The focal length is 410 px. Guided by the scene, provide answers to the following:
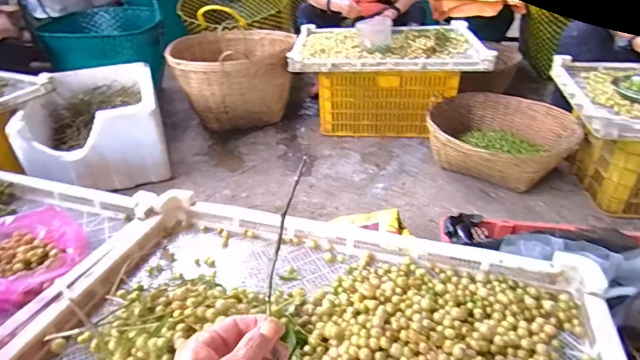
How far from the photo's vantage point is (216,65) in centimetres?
166.4

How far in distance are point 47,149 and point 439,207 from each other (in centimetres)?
132.0

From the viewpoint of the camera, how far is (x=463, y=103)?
1.709m

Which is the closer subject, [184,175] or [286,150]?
[184,175]

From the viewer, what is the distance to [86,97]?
1684 mm

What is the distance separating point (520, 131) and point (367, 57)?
0.688 m

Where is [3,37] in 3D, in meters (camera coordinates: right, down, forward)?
(-1.302, -0.587, 1.680)

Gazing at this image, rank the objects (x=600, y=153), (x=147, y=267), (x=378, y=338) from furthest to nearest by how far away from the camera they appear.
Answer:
(x=600, y=153)
(x=147, y=267)
(x=378, y=338)

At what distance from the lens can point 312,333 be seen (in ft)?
1.974

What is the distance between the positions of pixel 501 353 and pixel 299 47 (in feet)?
4.957

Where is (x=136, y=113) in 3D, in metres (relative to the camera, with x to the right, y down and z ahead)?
(-0.614, -0.222, 1.368)

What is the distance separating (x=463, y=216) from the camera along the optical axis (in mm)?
1025

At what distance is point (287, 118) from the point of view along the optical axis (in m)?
1.993

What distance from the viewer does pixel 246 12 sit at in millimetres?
2601

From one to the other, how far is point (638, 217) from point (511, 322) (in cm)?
97.9

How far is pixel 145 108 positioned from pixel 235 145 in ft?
1.571

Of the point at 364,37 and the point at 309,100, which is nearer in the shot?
the point at 364,37

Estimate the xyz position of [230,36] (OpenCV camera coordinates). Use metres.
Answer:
(-0.470, -0.751, 2.140)

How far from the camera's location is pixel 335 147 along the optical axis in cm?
175.6

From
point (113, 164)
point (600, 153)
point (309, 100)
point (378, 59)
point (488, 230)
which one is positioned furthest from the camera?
point (309, 100)

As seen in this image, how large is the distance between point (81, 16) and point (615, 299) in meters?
2.642

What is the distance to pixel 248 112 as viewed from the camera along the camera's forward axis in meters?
1.819

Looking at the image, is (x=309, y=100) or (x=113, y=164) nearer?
(x=113, y=164)
